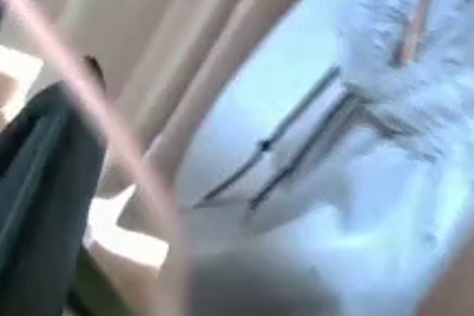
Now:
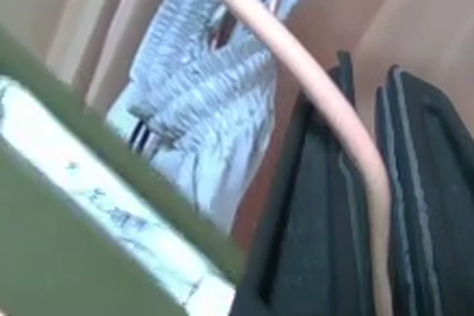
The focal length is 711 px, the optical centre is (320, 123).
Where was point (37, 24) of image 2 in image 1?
out of view
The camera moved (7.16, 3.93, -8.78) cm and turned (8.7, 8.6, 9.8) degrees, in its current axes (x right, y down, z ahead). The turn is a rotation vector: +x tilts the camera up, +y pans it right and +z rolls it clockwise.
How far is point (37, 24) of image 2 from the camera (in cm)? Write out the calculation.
Match in image 1: out of view, so can't triangulate
Depth: about 87.0 cm
